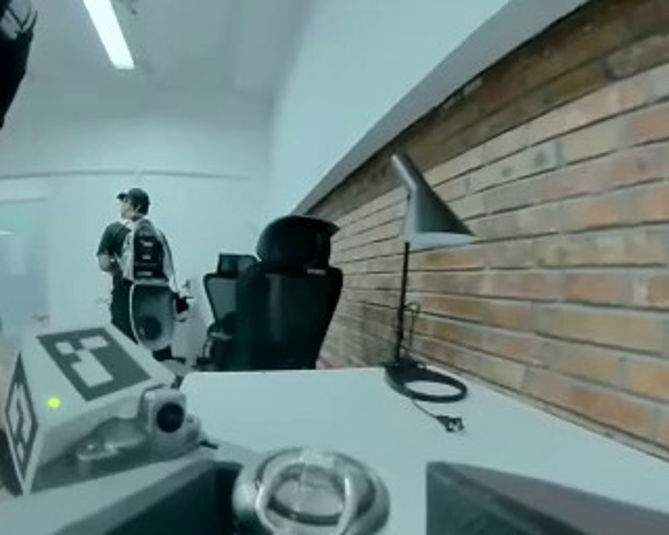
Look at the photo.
Roughly how much farther back than the surface at <295, 347> is the surface at <226, 285>? Measure in cm.
115.7

Which sits closer to the camera, the surface at <126, 408> or the surface at <565, 86>, in this frame?
surface at <126, 408>

So how far away from us is the surface at <218, 312> in this picture? Measure in cm.
221.7

What's the distance between the surface at <295, 347> and the surface at <226, 285>? Measure in cm.
133.4

From the camera, how far is the surface at <442, 485>? Measure in cm.
7.4

